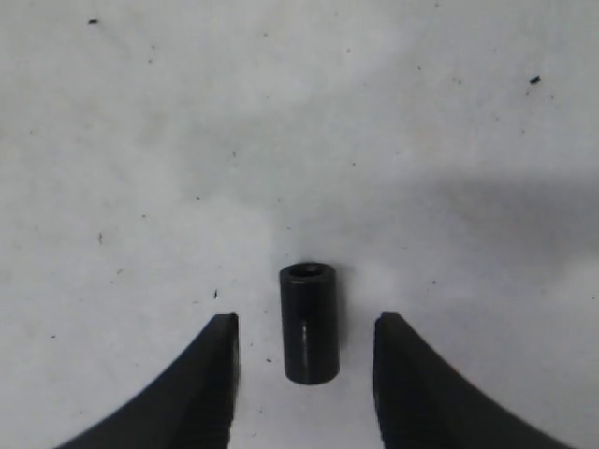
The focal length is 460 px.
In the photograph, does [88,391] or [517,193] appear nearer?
[517,193]

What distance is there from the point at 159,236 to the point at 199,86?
51 mm

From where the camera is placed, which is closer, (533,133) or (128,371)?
(533,133)

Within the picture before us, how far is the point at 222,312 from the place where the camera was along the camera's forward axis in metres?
0.157

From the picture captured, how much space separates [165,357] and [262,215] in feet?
0.208

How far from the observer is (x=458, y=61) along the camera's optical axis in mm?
135

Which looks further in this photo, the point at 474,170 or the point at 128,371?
the point at 128,371

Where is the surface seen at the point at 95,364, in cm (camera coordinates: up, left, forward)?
(-5.7, 7.5, 16.6)

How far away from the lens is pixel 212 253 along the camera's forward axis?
0.153 m

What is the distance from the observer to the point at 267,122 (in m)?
0.143

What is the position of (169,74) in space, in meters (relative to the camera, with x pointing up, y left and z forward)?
(0.041, 0.042, 0.143)

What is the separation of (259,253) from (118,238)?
4.8cm

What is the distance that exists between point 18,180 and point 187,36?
0.076 meters

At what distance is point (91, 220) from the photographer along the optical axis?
155mm

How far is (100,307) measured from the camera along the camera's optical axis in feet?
0.529

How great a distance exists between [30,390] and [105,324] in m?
0.043

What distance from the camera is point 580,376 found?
0.149 metres

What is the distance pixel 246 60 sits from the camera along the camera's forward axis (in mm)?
140

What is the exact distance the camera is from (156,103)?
146mm

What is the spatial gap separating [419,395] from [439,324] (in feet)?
0.254

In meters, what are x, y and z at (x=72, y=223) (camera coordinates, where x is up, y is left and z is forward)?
(-0.006, 0.079, 0.156)
